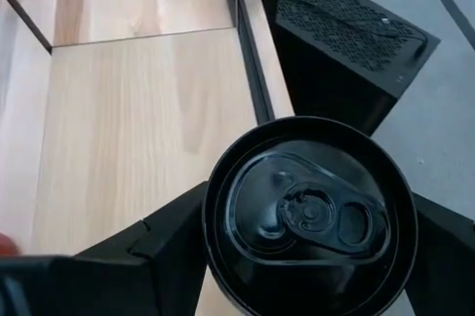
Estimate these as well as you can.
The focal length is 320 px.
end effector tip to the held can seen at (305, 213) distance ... 3.7 cm
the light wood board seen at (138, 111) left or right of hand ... left
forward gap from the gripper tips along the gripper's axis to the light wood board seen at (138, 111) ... 19.6 cm
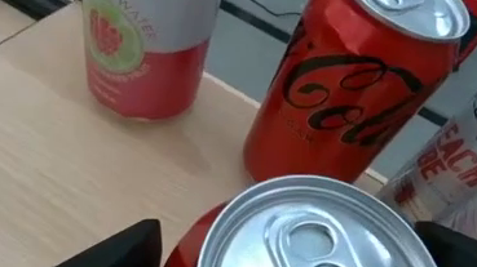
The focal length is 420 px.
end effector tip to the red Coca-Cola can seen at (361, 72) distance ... 7.5 cm
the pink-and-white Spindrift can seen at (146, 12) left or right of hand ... left
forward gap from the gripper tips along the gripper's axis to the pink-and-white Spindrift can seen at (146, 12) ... 9.2 cm
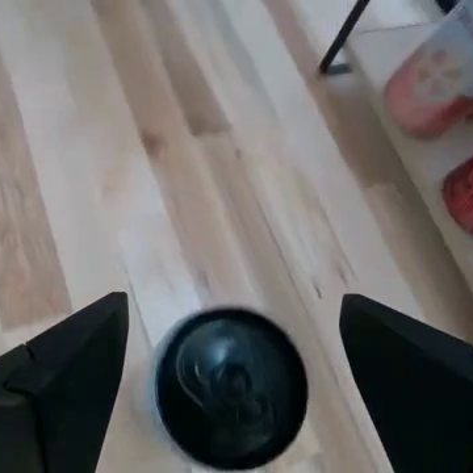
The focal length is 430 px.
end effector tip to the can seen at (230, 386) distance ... 4.9 cm
